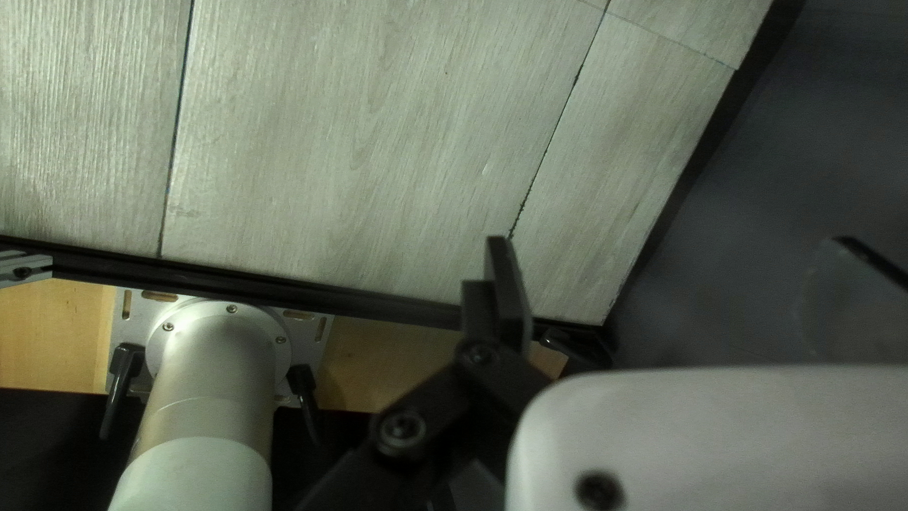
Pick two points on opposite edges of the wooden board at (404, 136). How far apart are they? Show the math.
Physical size ≈ 29.8 cm
Opposite edges: (181, 107), (542, 155)
Size in pixels = sqrt((542 - 181)^2 + (155 - 107)^2) = 364 px
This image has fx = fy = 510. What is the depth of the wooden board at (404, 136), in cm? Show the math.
Distance = focal length * physical size / size in pixels = 510 * 29.8 / 364 = 41.8 cm
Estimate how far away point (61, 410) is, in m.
0.474
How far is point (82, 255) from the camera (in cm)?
40.1
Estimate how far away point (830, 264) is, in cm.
13.8
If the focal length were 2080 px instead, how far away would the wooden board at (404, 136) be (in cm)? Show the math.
Distance = focal length * physical size / size in pixels = 2080 * 29.8 / 364 = 170.3 cm
